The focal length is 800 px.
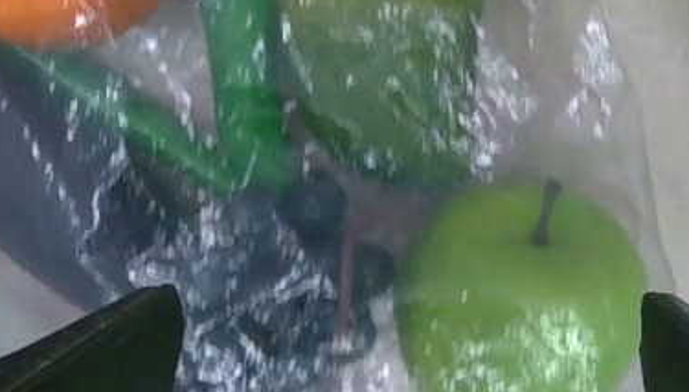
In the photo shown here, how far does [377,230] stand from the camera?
0.787ft

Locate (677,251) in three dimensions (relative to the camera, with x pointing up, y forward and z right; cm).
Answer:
(-2.1, 28.2, 12.4)

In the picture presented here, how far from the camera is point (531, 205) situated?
240mm

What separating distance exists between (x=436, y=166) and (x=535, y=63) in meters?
0.063

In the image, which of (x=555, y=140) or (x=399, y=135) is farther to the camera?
(x=555, y=140)

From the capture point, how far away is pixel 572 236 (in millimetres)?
232

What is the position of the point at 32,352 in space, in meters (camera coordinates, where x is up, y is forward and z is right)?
(-0.021, 0.115, -0.042)

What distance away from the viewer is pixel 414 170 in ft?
0.771

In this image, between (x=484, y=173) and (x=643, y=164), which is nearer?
(x=484, y=173)

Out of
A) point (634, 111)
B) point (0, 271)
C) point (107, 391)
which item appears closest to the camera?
point (107, 391)

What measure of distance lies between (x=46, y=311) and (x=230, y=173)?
10.9 centimetres

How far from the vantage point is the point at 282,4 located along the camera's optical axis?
22.5 cm

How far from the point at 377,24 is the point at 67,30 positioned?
0.084 metres

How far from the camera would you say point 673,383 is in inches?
4.75

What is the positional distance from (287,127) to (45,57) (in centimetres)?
7.0

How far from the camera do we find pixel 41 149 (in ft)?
0.792

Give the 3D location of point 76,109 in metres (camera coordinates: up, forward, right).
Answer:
(0.025, 0.237, -0.075)

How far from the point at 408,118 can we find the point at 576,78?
2.95 inches

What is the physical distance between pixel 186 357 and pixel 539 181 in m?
0.123

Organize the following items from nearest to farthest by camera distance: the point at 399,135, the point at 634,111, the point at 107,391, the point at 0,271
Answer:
the point at 107,391
the point at 399,135
the point at 634,111
the point at 0,271

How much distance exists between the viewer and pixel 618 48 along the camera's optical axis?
265mm

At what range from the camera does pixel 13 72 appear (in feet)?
0.776

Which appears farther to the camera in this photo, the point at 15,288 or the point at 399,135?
the point at 15,288
